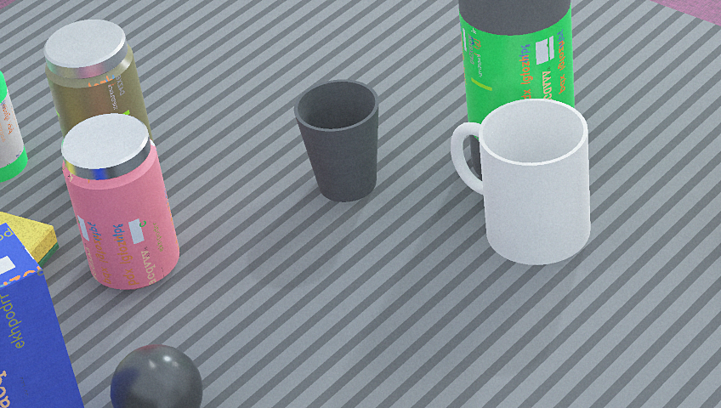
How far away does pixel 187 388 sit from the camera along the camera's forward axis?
122.6 cm

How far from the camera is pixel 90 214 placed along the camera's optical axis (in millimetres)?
1331

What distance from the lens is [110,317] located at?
4.470ft

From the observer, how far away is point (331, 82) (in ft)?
4.692

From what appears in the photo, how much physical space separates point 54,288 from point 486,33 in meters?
0.403

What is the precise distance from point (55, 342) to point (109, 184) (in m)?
0.159

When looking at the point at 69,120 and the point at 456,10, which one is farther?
the point at 456,10

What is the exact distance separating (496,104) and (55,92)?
35.9cm

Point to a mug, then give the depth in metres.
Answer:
[536,194], 1.310 metres

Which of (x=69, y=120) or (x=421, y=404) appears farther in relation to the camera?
(x=69, y=120)

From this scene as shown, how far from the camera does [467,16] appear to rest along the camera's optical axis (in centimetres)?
134.3

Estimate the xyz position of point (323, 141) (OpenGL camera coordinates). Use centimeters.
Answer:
(-3.0, 5.0, -139.0)

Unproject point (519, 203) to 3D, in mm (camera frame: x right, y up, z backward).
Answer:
(122, 0, -1319)

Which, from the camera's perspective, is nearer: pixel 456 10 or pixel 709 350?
pixel 709 350

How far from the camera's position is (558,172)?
1300mm

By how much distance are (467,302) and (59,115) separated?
0.378 m

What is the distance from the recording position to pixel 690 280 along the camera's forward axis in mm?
1324

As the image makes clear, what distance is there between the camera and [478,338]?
4.269 ft
